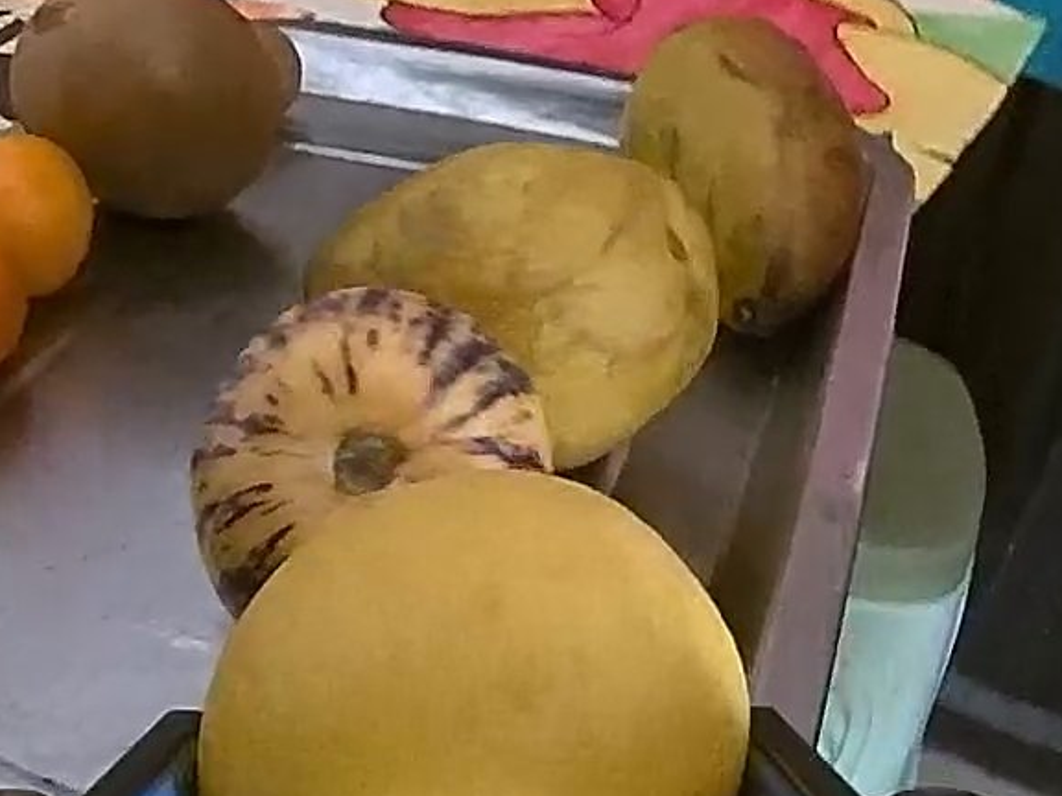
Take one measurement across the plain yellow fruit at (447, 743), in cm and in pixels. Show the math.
True span ≈ 5.0 cm
Edge pixels: (200, 743), (745, 743)
Apparent span = 745 - 200 = 545 px
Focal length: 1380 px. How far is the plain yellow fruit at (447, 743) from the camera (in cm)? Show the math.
Distance from the camera = focal length · true span / apparent span = 1380 · 5.0 / 545 = 12.7 cm
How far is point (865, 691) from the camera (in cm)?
69.8
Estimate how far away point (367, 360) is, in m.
0.18
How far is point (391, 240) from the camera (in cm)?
21.6
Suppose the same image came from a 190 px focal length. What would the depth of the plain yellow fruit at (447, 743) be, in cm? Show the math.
Distance from the camera = focal length · true span / apparent span = 190 · 5.0 / 545 = 1.7 cm
